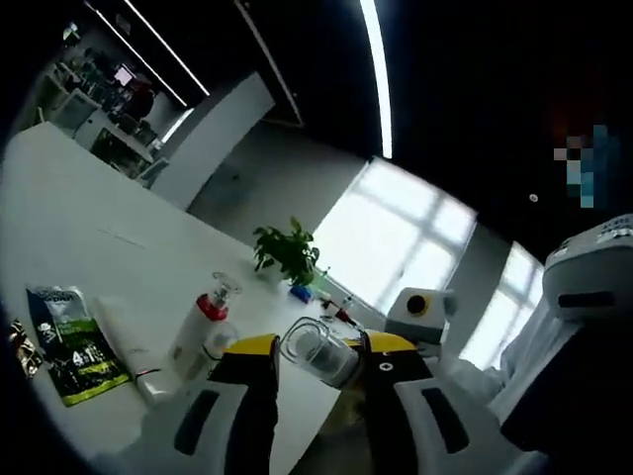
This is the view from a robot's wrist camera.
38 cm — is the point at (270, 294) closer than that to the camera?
nope
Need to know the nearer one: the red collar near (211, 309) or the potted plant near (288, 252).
the red collar
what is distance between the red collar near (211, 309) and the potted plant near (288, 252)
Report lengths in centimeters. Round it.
79 cm
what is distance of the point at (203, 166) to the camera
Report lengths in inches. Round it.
101 in
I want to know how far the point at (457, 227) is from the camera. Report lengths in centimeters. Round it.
237 cm
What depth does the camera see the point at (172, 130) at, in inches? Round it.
155 in
